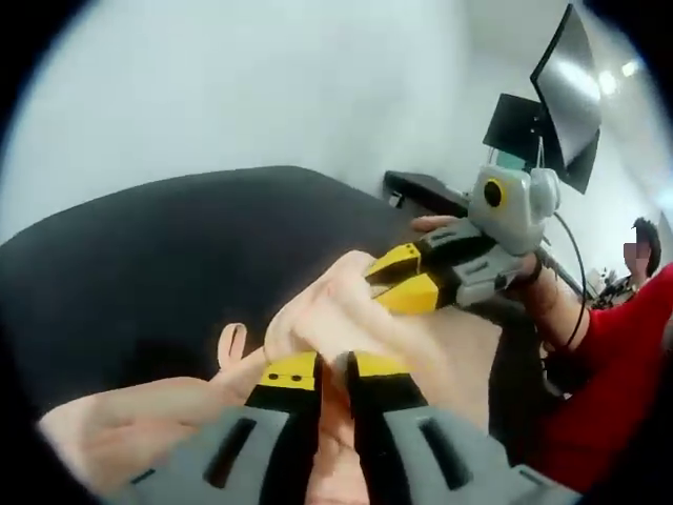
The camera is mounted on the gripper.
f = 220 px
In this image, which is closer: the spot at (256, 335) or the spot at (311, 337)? spot at (311, 337)
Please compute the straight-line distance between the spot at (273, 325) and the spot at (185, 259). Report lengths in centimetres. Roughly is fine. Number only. 12
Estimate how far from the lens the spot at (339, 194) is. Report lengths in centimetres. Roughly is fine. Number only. 48
